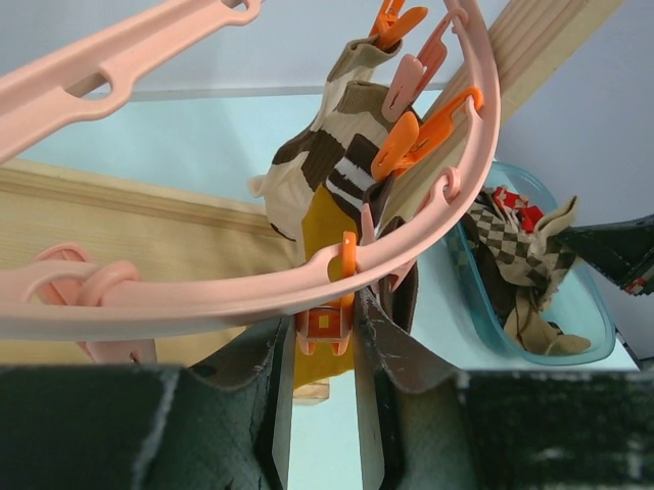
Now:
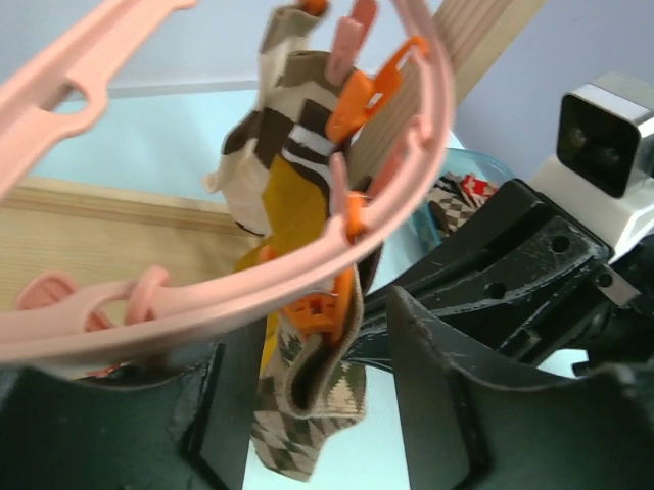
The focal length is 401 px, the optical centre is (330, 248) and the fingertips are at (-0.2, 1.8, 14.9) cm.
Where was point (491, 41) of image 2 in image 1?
[547, 57]
